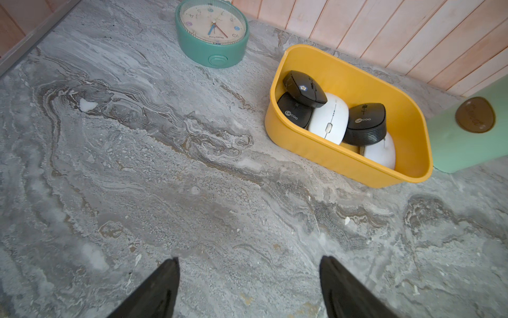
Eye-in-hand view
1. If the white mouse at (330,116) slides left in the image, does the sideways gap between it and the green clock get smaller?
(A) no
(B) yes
(B)
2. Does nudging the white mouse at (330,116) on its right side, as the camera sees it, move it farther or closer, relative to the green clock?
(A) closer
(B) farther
(A)
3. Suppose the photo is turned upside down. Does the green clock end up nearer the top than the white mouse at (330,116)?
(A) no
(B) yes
(A)
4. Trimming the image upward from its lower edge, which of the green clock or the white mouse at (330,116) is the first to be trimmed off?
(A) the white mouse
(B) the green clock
(A)
